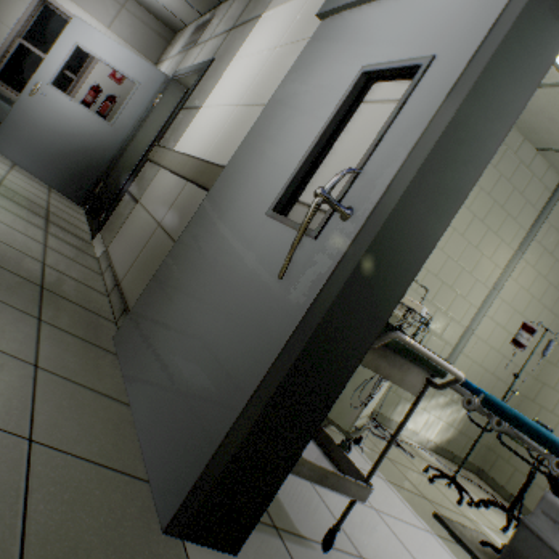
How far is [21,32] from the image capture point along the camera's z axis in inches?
324

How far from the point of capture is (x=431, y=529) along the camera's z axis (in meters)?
3.33

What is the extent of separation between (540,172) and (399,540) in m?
4.27

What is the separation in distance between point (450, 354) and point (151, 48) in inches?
289

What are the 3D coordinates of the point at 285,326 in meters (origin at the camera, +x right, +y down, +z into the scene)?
(0.01, 0.14, 1.61)

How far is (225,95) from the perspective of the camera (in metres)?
3.92

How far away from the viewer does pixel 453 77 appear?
5.06 ft

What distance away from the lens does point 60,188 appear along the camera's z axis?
6.40m

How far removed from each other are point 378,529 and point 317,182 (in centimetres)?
182

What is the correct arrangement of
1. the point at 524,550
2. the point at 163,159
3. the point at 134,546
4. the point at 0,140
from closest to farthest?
1. the point at 134,546
2. the point at 524,550
3. the point at 163,159
4. the point at 0,140

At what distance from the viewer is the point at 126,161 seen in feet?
21.3

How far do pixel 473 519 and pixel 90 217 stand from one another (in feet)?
16.4

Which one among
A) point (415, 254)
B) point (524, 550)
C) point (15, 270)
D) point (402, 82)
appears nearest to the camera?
point (415, 254)

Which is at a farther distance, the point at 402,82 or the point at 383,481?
the point at 383,481

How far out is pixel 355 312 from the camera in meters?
1.64

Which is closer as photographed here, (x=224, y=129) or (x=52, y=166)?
(x=224, y=129)

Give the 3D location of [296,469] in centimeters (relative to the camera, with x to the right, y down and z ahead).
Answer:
(6, 67, 194)

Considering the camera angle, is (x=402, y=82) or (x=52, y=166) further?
(x=52, y=166)

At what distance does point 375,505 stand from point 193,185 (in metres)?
2.23

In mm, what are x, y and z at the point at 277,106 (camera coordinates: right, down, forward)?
(-17, -924, 2641)

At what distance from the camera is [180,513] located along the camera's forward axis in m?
1.59

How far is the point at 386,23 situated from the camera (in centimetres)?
210

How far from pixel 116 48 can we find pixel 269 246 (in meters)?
5.61
